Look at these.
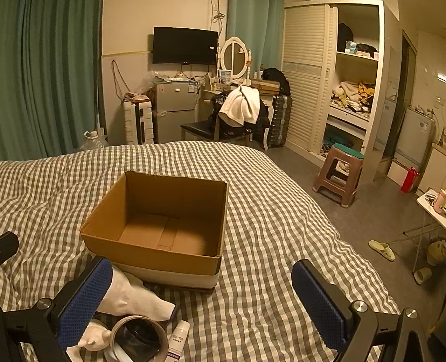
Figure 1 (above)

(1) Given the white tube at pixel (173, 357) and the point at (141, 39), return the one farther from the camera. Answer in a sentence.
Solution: The point at (141, 39), it's more distant.
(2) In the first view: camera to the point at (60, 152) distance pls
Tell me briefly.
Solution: 6.6 feet or so.
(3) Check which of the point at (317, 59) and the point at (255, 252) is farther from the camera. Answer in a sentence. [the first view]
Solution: The point at (317, 59) is farther.
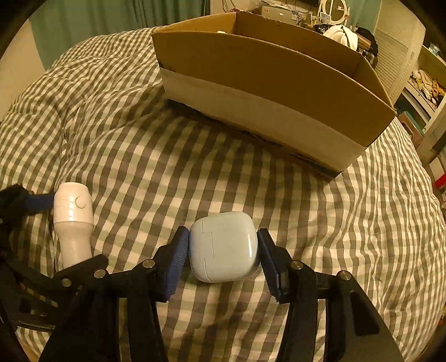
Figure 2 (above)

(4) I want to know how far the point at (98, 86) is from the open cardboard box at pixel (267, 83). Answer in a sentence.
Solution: They're about 1.1 feet apart.
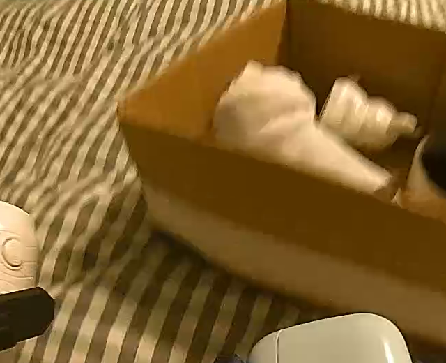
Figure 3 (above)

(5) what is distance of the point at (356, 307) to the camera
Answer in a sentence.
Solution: The point at (356, 307) sits about 0.7 feet away.
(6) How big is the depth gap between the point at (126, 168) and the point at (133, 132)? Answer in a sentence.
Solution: My estimate is 0.5 feet.
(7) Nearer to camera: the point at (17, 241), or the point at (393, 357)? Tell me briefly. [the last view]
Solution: The point at (393, 357), it seems.
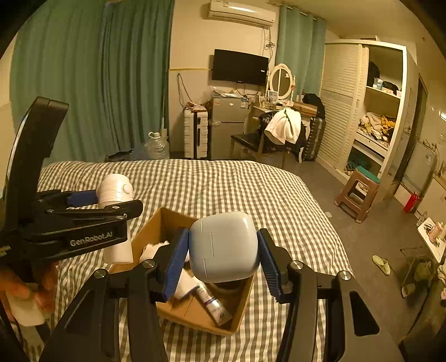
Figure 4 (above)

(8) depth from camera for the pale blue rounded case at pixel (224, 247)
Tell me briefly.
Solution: Close to 0.3 feet.
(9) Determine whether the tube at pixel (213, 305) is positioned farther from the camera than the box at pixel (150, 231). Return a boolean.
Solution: false
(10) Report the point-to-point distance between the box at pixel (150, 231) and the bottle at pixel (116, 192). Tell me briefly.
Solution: About 0.6 feet.
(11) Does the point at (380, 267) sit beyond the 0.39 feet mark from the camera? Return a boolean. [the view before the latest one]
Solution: true
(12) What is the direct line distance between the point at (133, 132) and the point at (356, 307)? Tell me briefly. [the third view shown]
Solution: 0.5 feet or so.
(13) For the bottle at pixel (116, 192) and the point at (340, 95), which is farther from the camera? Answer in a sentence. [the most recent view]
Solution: The point at (340, 95) is further.
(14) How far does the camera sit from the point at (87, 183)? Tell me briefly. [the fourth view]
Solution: About 1.6 feet.
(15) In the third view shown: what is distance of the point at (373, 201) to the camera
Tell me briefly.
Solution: Close to 0.5 feet.
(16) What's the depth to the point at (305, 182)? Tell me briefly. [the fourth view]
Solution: Depth: 6.3 feet.
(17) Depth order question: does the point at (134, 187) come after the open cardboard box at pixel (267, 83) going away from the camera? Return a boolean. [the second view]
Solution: true
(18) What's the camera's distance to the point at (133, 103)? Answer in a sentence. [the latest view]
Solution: It's roughly 6.2 feet from the lens.
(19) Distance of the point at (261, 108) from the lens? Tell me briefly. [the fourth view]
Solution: Roughly 6.6 feet from the viewpoint.
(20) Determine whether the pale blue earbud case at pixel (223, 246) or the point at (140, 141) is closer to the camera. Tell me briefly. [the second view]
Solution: The pale blue earbud case at pixel (223, 246), I think.
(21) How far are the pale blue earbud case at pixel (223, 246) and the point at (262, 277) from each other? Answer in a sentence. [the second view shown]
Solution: That's roughly 0.2 feet.
